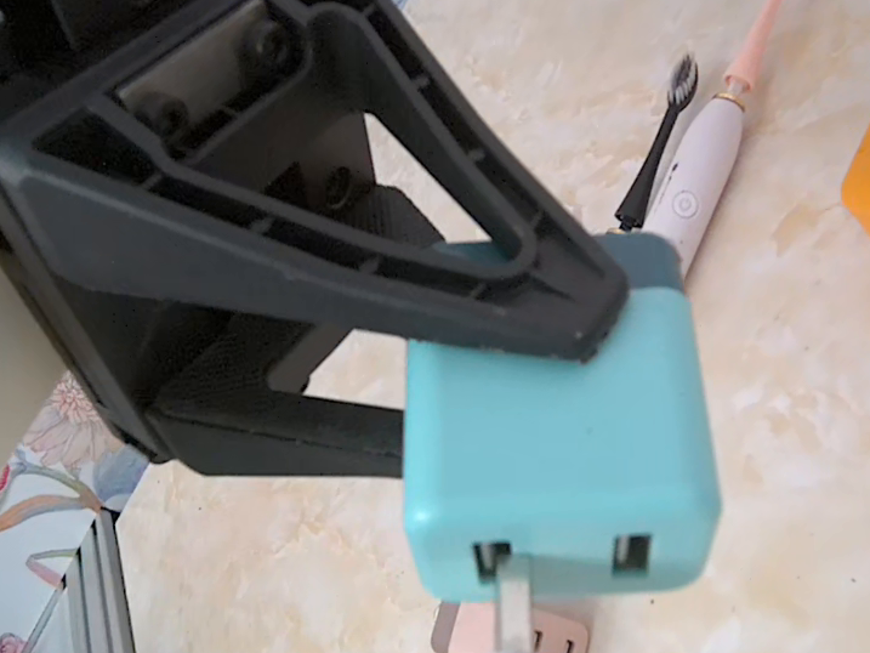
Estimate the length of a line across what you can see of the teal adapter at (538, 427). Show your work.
Actual size: about 3.8 cm
Endpoints: (404, 449), (705, 402)
Apparent size = sqrt((705 - 404)^2 + (449 - 402)^2) = 305 px
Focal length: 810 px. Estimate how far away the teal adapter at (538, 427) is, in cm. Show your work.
Depth = focal length * actual size / apparent size = 810 * 3.8 / 305 = 10.1 cm
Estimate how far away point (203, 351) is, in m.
0.149
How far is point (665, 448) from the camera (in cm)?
9.8
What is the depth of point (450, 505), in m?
0.097
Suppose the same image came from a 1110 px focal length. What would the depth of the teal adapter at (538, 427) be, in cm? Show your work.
Depth = focal length * actual size / apparent size = 1110 * 3.8 / 305 = 13.8 cm
